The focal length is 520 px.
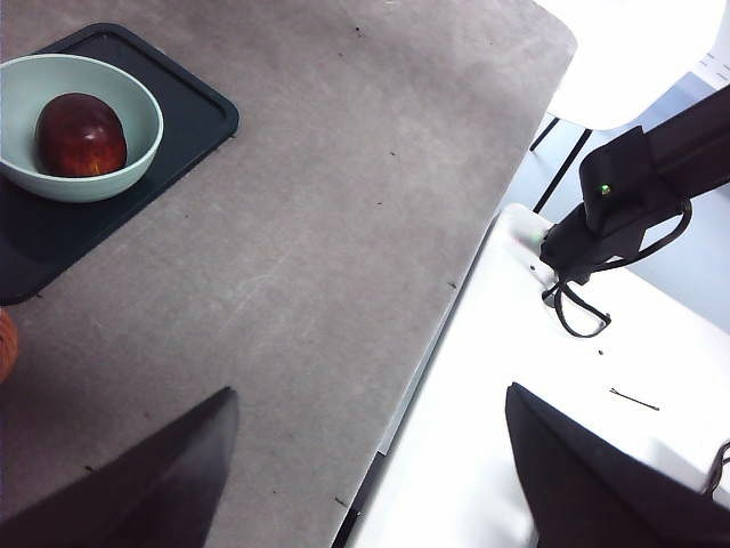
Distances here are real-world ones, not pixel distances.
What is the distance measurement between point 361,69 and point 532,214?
0.258 metres

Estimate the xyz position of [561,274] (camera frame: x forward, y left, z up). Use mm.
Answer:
(532, -193, 0)

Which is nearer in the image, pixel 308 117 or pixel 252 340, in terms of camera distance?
pixel 252 340

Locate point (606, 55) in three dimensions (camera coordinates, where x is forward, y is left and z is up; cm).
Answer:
(114.9, -51.3, 48.4)

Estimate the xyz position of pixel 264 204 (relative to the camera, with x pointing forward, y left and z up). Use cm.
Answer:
(45.6, 9.6, 6.2)

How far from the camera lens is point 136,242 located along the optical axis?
396 millimetres

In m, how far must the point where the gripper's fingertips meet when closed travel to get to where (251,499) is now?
0.254

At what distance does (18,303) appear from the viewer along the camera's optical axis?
1.126 ft

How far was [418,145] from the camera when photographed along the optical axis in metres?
0.573

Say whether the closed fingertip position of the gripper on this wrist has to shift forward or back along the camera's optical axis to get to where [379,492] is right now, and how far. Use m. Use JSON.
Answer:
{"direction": "forward", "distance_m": 0.245}

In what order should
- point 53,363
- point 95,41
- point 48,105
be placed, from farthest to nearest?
point 95,41
point 48,105
point 53,363

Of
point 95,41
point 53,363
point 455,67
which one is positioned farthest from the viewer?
point 455,67

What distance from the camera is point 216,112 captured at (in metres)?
0.484

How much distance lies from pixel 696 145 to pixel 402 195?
25.3cm

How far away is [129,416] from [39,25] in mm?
370

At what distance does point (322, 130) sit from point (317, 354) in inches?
9.63

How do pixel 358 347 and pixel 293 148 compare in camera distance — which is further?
pixel 293 148

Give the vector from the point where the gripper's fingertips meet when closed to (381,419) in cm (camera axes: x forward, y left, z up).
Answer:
(27.2, -0.5, -8.1)

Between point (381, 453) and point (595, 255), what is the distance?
274 millimetres

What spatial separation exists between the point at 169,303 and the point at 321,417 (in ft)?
0.456

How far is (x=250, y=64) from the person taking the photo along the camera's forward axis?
0.538 meters

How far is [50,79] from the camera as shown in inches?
15.33

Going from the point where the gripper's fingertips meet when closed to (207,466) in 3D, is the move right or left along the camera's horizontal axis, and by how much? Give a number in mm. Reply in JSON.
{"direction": "left", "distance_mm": 34}

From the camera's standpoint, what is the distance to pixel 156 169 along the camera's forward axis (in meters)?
0.430

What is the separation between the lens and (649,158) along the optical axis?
0.422 m

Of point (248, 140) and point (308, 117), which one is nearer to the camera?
point (248, 140)

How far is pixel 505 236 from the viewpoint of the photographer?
547 millimetres
